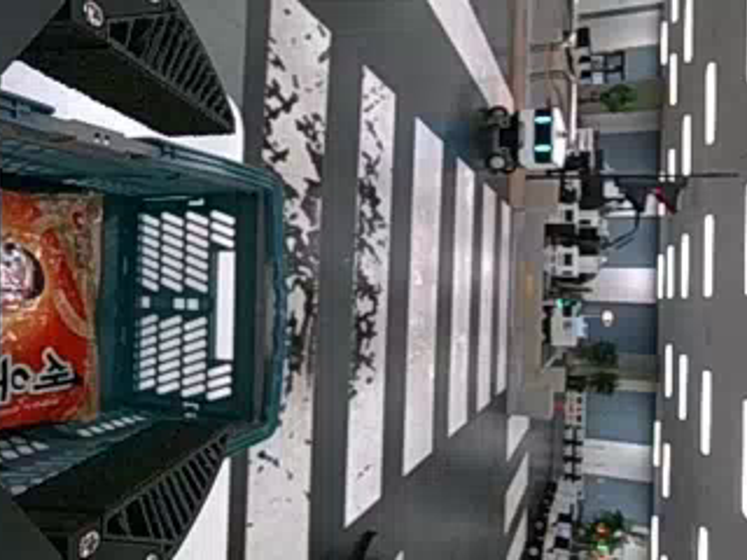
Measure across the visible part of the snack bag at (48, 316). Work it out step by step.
True size ≈ 15.7 cm
Endpoints: (46, 420), (51, 193)
Size in pixels = sqrt((51 - 46)^2 + (420 - 193)^2) = 227 px
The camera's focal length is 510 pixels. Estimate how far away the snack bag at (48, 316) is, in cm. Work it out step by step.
Distance = focal length * true size / size in pixels = 510 * 15.7 / 227 = 35.3 cm
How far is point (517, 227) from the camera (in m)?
6.611
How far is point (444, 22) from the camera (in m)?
3.678
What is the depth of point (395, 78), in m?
2.860
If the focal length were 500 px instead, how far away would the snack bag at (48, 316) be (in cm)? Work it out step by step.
Distance = focal length * true size / size in pixels = 500 * 15.7 / 227 = 34.6 cm
